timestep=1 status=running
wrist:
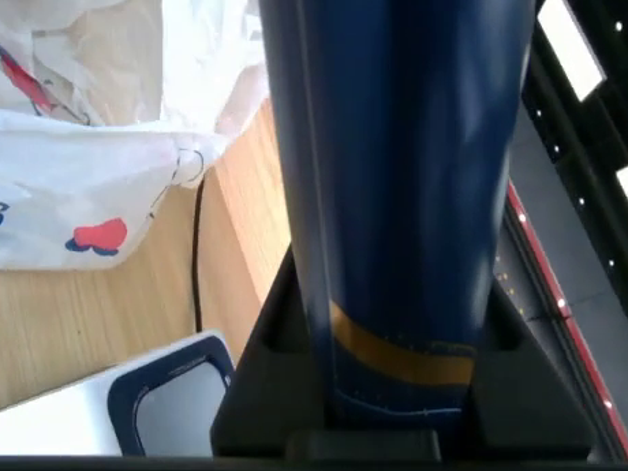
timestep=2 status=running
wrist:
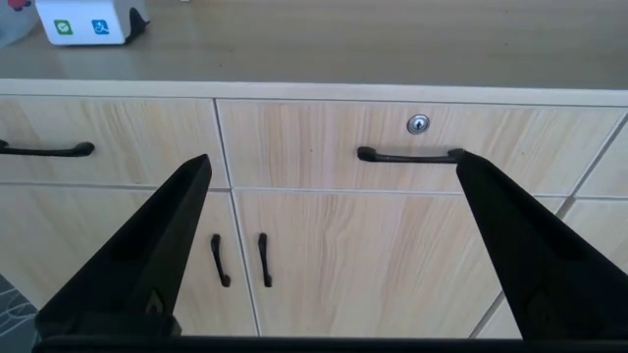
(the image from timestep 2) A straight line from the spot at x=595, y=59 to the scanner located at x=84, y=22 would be 657mm long.
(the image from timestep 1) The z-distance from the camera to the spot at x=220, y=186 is 579mm.
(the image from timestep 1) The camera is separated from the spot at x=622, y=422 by 1860mm.
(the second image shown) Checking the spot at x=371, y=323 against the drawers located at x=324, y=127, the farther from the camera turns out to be the spot at x=371, y=323.
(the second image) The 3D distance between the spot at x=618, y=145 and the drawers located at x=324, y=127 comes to 363mm.
